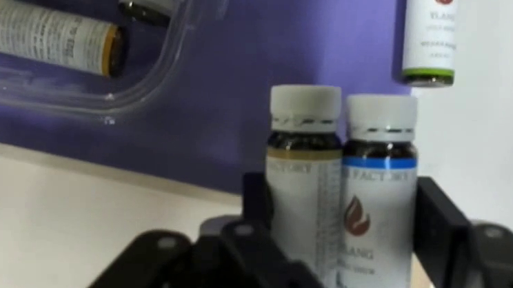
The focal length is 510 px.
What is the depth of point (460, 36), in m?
0.256
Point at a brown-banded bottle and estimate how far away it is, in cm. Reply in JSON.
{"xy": [303, 188], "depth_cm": 15.3}
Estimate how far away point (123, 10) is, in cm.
23.1
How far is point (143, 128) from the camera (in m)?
0.246
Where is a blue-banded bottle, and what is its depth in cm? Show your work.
Location: (378, 216)
Opposite edges: (342, 202), (414, 206)
Apparent size = sqrt((414 - 342)^2 + (206 - 202)^2) = 72 px
Real size ≈ 2.2 cm
Distance = focal length * real size / apparent size = 510 * 2.2 / 72 = 15.6 cm
